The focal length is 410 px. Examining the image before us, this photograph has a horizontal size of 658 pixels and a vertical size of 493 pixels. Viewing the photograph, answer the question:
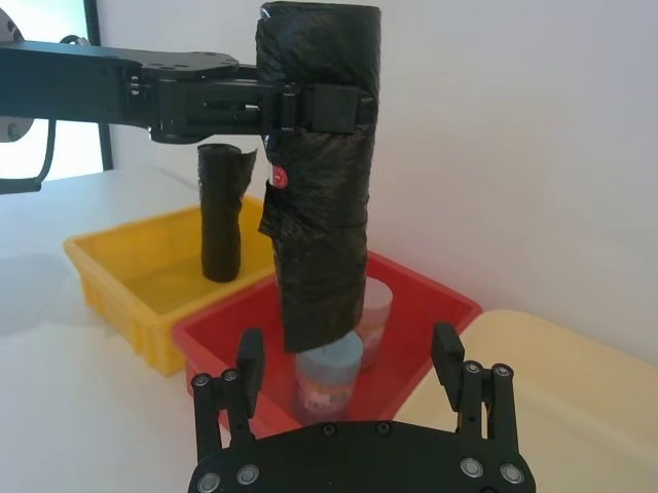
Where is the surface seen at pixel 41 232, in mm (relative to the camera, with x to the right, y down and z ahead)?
(-390, -19, 540)

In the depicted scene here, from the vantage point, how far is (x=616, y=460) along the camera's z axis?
13.69 inches

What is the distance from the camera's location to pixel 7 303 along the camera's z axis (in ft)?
1.376

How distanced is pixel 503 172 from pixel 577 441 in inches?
10.46

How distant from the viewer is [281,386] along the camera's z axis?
1.237 feet

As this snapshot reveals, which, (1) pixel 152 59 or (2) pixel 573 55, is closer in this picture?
(1) pixel 152 59

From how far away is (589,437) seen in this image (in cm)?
36.7

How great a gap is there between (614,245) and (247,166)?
37.5 cm

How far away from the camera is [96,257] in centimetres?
43.9

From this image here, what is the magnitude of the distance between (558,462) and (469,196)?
271mm

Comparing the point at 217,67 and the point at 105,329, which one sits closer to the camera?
the point at 217,67

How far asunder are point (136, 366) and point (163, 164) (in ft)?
1.697

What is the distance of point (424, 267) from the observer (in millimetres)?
527

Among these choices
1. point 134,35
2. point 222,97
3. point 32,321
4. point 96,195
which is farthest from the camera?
point 134,35

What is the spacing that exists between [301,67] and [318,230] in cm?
7.4

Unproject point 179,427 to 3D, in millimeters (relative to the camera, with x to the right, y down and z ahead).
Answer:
(-122, 146, 323)

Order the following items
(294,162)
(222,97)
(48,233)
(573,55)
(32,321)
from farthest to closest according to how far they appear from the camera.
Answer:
(48,233) → (32,321) → (573,55) → (294,162) → (222,97)

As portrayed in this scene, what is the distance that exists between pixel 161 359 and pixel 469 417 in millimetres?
305

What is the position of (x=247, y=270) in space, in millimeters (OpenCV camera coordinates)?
(-112, 32, 542)

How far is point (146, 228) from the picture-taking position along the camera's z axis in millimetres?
476

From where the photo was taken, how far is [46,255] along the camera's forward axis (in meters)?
0.498

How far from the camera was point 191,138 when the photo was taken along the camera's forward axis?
155mm

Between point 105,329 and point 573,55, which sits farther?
point 105,329
